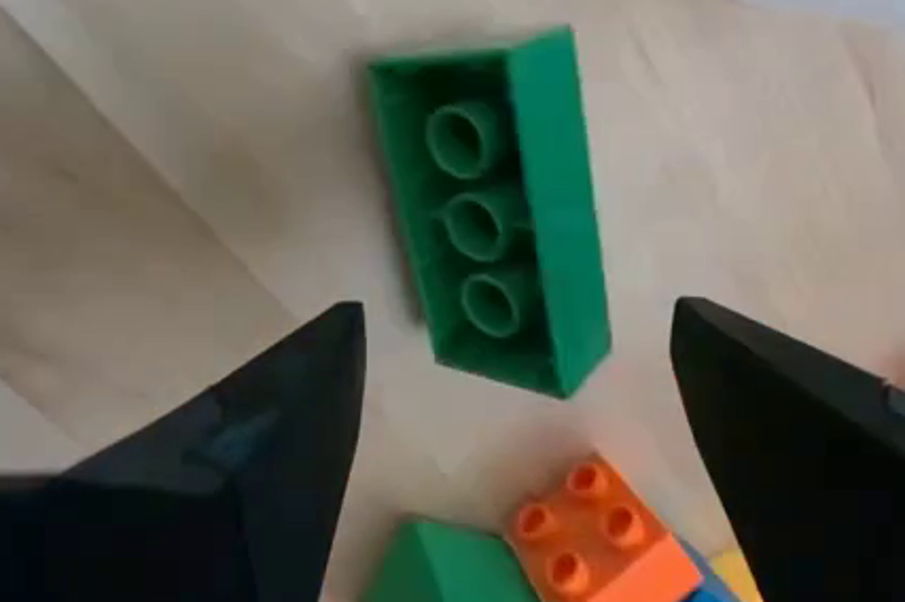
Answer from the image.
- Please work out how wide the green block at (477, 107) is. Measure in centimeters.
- 3.6 centimeters
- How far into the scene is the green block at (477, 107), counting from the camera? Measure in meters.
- 0.114 meters
